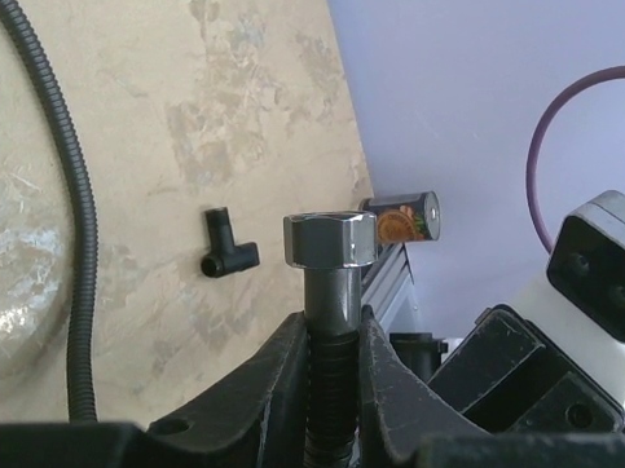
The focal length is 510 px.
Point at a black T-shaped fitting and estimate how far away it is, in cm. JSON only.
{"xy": [225, 260], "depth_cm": 45.5}
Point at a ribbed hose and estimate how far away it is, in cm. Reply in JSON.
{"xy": [78, 180], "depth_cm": 34.4}
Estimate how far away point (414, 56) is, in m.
0.765
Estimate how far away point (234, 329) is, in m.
0.492
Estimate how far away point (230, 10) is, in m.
0.520
